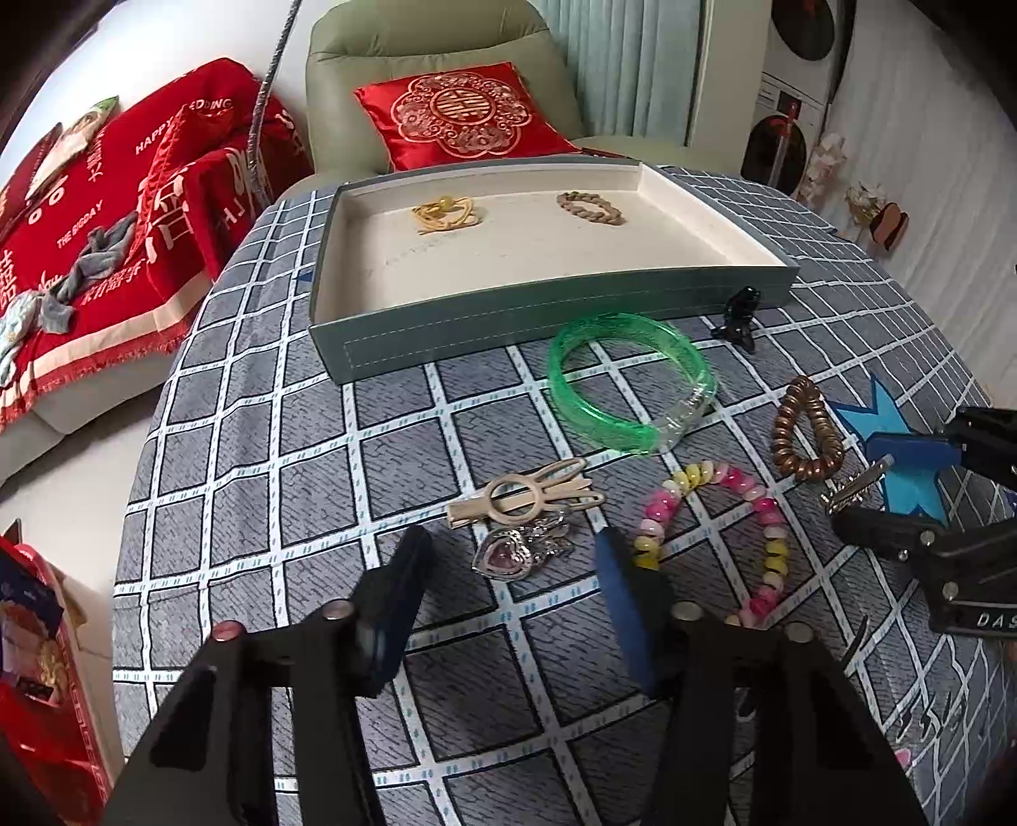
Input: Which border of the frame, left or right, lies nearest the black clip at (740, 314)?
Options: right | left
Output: right
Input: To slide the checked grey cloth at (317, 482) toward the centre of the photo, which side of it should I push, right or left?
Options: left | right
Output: left
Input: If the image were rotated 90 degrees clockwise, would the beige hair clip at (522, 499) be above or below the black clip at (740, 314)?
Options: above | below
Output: above
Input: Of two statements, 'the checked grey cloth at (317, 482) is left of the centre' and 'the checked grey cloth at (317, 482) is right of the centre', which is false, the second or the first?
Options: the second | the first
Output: the second
